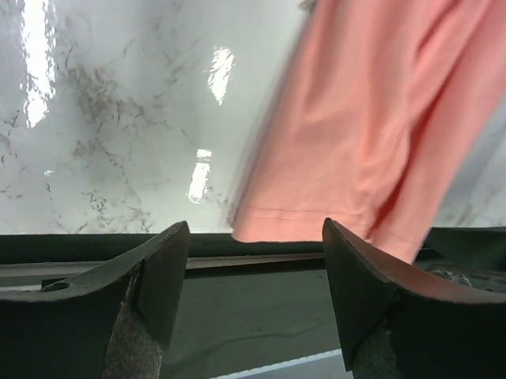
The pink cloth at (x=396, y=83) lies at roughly 18.0 cm from the camera.
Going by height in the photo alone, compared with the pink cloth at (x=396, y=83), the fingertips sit lower.
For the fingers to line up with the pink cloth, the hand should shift 8.3 cm to the right.
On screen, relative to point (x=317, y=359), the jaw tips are higher.
